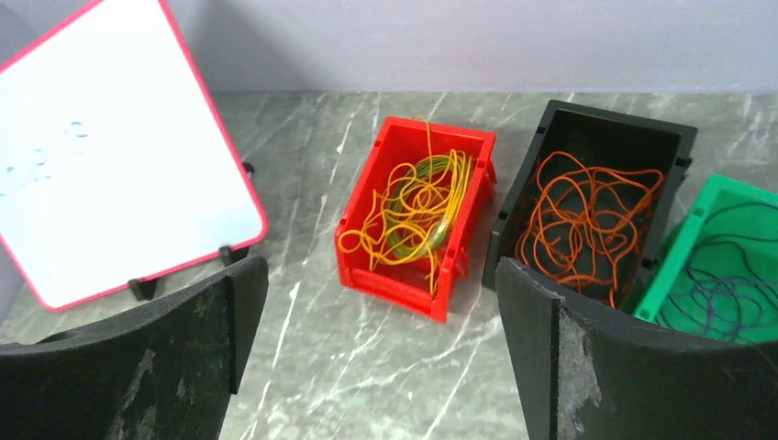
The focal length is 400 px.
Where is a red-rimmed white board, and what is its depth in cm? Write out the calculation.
Location: (127, 199)
Edges: (46, 35), (155, 276)
Span in pixels = √((155 - 46)² + (276 - 35)²) = 265 px
True span ≈ 29.9 cm
Distance from the camera = focal length · true span / span in pixels = 400 · 29.9 / 265 = 45.1 cm
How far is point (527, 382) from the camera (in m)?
0.116
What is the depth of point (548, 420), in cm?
10.1
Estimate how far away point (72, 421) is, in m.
0.061
